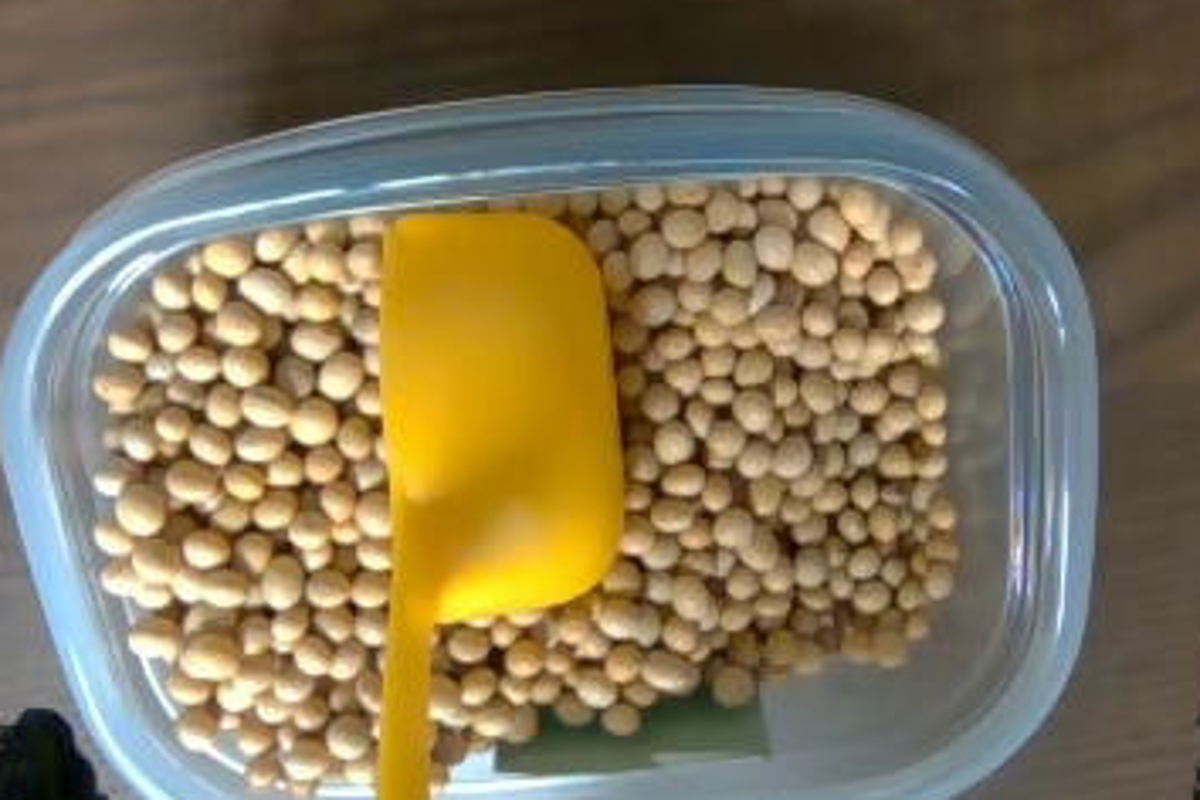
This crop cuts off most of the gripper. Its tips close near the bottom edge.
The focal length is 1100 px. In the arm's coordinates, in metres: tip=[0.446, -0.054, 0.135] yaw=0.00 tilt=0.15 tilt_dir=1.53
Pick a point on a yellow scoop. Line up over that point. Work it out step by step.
Yellow scoop: at (496, 415)
Spot straight below the gripper: (612, 495)
Offset right in the picture ≈ -0.016 m
Offset up in the picture ≈ 0.014 m
Picture right, in the arm's axes = (cos(yaw), sin(yaw)) = (cos(0.00), sin(0.00)) = (1.000, 0.000)
Picture up, in the arm's axes = (-sin(yaw), cos(yaw)) = (0.000, 1.000)
Move = offset right × picture right + offset up × picture up = -0.016 × (1.000, 0.000) + 0.014 × (0.000, 1.000) = (-0.016, 0.014) m
New position = tip + move = (0.446, -0.054) + (-0.016, 0.014) = (0.430, -0.040) m
Distance to move = √((-0.016)² + 0.014²) = 0.021 m
Lined up already (within 0.02 m)? 0.021 ≥ 0.02, so no
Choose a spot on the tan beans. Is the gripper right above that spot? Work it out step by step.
Tan beans: at (794, 432)
Spot straight below the gripper: (612, 495)
Offset right in the picture ≈ 0.032 m
Offset up in the picture ≈ 0.001 m
Picture right, in the arm's axes = (cos(yaw), sin(yaw)) = (cos(0.00), sin(0.00)) = (1.000, 0.000)
Picture up, in the arm's axes = (-sin(yaw), cos(yaw)) = (0.000, 1.000)
Move = offset right × picture right + offset up × picture up = 0.032 × (1.000, 0.000) + 0.001 × (0.000, 1.000) = (0.032, 0.001) m
New position = tip + move = (0.446, -0.054) + (0.032, 0.001) = (0.478, -0.053) m
Distance to move = √(0.032² + 0.001²) = 0.032 m
Lined up (within 0.02 m)? 0.032 ≥ 0.02, so no
